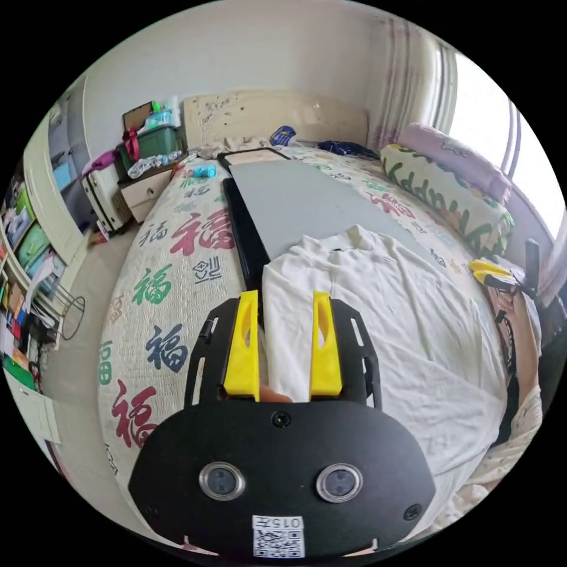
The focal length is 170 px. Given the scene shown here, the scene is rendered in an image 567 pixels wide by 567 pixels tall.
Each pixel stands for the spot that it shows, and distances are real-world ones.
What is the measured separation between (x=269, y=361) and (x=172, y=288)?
1.221 ft

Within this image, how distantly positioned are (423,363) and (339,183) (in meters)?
1.142

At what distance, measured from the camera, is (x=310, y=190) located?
85.3 cm

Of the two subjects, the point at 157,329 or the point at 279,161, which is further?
the point at 279,161

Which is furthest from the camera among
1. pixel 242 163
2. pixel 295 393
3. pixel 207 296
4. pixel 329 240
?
pixel 242 163

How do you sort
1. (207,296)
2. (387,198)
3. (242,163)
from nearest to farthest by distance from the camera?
(207,296) → (387,198) → (242,163)

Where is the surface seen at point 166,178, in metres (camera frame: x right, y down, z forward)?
(-1.374, -1.272, 1.353)

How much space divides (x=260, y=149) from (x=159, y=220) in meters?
1.684

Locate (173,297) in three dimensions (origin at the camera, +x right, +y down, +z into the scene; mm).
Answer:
(-331, 27, 427)

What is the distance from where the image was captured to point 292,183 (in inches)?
35.75

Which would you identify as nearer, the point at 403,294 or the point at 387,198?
the point at 403,294

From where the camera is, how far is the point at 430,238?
69.3 cm

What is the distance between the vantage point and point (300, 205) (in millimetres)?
723

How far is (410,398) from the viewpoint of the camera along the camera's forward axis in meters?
0.268

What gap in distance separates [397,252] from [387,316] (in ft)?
1.032

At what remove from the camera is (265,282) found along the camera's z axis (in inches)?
16.42

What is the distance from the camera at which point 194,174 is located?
1.079 m

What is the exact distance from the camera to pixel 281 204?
0.724 metres

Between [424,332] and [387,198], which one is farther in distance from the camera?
[387,198]

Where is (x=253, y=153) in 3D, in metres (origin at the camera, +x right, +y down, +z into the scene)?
(-0.372, -1.540, 1.496)

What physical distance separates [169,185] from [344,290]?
59.92 inches

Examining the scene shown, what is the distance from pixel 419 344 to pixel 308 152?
7.515ft

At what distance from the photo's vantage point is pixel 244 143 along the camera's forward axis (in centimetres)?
160.0
